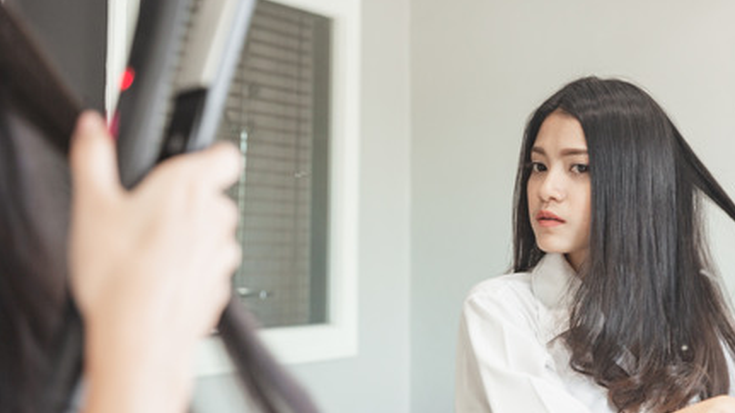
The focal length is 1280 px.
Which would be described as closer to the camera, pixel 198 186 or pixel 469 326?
pixel 198 186

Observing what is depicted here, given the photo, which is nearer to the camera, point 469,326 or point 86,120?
point 86,120

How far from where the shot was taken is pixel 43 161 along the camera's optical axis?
65 cm

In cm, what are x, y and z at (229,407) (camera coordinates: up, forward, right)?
(-26, 165, -18)

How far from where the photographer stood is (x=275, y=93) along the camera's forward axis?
1659 mm

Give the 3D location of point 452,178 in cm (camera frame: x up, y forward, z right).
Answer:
(3, 155, 10)

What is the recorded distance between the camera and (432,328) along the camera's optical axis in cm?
155

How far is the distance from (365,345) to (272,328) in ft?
0.45

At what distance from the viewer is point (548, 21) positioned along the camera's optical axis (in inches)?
59.0

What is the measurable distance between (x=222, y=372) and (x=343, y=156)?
32 cm

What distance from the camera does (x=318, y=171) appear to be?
5.42 feet

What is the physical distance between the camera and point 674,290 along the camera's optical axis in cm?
139

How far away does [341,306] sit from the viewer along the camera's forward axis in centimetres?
164

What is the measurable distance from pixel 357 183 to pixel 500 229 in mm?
228

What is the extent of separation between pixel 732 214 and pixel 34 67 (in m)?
0.98

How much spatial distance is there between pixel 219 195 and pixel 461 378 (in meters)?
1.01

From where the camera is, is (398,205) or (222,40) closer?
(222,40)

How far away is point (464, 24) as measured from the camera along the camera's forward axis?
1.56 meters

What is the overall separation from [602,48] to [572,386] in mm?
379

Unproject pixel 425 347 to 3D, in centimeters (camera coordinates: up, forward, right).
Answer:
(-17, 155, 7)

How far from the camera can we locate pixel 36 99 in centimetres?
59
